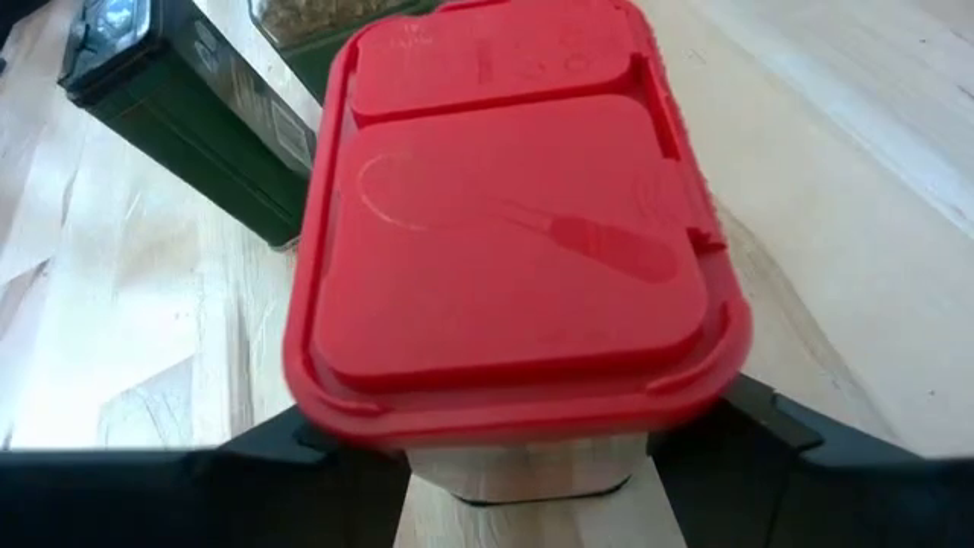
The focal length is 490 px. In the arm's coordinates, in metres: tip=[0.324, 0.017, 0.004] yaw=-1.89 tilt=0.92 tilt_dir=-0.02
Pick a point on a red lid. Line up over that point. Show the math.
Red lid: pixel (518, 289)
Spot straight below the gripper: (532, 356)
Gap right in the image ≈ 0.013 m, ignoring height (the point only appears left of the landing spot because of the viewpoint)
Gap up in the image ≈ -0.011 m, ignoring height (the point only appears above the landing spot because of the viewpoint)
Image right, in the arm's axes = (cos(yaw), sin(yaw)) = (cos(-1.89), sin(-1.89)) = (-0.314, -0.949)
Image up, in the arm's axes = (-sin(yaw), cos(yaw)) = (0.949, -0.314)
Move = gap right × image right + gap up × image up = 0.013 × (-0.314, -0.949) + (-0.011) × (0.949, -0.314) = (-0.015, -0.009) m
Goal = tip + move = (0.324, 0.017) + (-0.015, -0.009) = (0.309, 0.008) m
Length of the move = √((-0.015)² + (-0.009)²) = 0.017 m
Lined up already (within 0.02 m)? 0.017 < 0.02, so yes
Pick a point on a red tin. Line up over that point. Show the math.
Red tin: pixel (518, 229)
Spot straight below the gripper: (532, 356)
Gap right in the image ≈ 0.014 m, ignoring height (the point only appears left of the landing spot because of the viewpoint)
Gap up in the image ≈ -0.004 m
Image right, in the arm's axes = (cos(yaw), sin(yaw)) = (cos(-1.89), sin(-1.89)) = (-0.314, -0.949)
Image up, in the arm's axes = (-sin(yaw), cos(yaw)) = (0.949, -0.314)
Move = gap right × image right + gap up × image up = 0.014 × (-0.314, -0.949) + (-0.004) × (0.949, -0.314) = (-0.008, -0.012) m
Goal = tip + move = (0.324, 0.017) + (-0.008, -0.012) = (0.316, 0.005) m
Length of the move = √((-0.008)² + (-0.012)²) = 0.014 m
Lined up already (within 0.02 m)? 0.014 < 0.02, so yes
